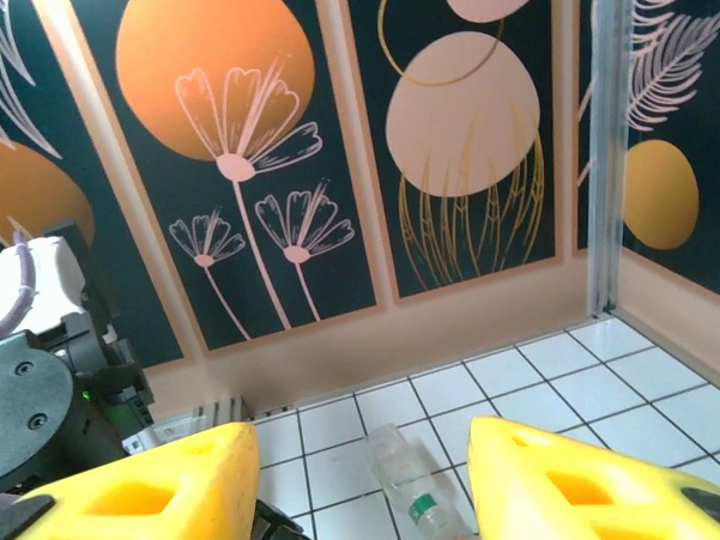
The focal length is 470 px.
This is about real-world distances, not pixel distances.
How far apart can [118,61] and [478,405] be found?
0.716 metres

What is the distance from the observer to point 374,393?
31.95 inches

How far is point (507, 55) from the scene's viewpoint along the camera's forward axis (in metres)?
0.727

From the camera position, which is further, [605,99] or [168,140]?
[605,99]

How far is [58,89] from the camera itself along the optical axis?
0.617 metres

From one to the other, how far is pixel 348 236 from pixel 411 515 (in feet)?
1.394

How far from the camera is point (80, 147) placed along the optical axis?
65.1 centimetres

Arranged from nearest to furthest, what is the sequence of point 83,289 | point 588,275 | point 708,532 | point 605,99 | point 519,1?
point 708,532
point 83,289
point 519,1
point 605,99
point 588,275

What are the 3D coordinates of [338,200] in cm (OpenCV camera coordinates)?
(-3.5, -11.2, 76.3)

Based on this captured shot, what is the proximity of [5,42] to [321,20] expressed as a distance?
15.99 inches

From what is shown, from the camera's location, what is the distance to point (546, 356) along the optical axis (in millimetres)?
814

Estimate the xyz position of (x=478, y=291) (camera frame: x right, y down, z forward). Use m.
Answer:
(0.221, 0.040, 0.887)

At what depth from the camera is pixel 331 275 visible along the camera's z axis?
81.3 cm

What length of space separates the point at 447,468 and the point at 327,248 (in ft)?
1.252

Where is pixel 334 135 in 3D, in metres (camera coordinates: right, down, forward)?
(-0.039, -0.205, 0.720)

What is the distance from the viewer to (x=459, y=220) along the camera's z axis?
2.701 feet

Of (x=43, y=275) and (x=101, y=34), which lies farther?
(x=101, y=34)

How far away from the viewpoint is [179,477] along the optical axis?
0.225 feet

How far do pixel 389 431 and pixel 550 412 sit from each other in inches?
9.52

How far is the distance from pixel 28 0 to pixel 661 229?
95.4 cm

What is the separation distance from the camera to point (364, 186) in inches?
30.04

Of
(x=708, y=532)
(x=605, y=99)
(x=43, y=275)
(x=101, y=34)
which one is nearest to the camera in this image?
(x=708, y=532)

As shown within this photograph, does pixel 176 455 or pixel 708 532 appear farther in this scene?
pixel 176 455
